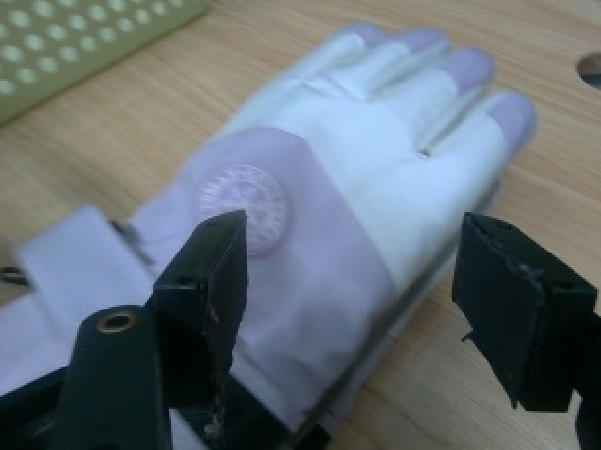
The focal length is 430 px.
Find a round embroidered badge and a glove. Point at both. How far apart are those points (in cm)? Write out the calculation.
Round embroidered badge: pixel (238, 189), depth: about 11.5 cm
Glove: pixel (366, 150), depth: about 13.3 cm
Difference across the image: about 3.9 cm
Depth difference = 13.3 - 11.5 = 1.8 cm
Straight-line distance = sqrt(difference across the image^2 + depth difference^2) = sqrt(3.9^2 + 1.8^2) = 4.3 cm
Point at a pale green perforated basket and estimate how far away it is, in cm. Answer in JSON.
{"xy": [4, 44], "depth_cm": 25.2}
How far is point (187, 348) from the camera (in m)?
0.07
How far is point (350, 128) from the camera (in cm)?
13.8
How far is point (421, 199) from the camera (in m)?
0.12
